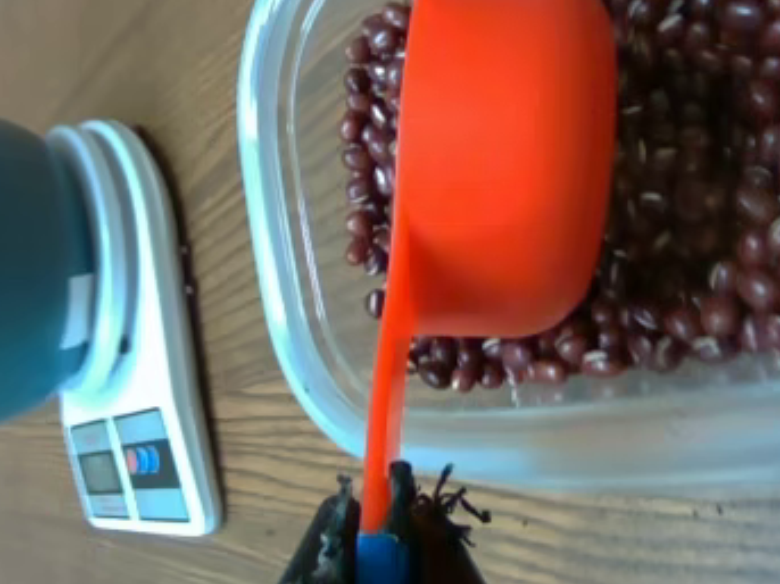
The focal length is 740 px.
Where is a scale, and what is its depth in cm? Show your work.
Location: (139, 448)
Endpoints: (88, 124), (152, 532)
Size in pixels = √((152 − 88)² + (532 − 124)²) = 413 px
Actual size ≈ 20.8 cm
Depth = focal length × actual size ÷ size in pixels = 740 × 20.8 ÷ 413 = 37.3 cm
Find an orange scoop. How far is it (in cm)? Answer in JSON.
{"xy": [508, 98], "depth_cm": 10.6}
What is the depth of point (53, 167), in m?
0.343
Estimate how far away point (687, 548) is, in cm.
17.5
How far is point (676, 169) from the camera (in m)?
0.130
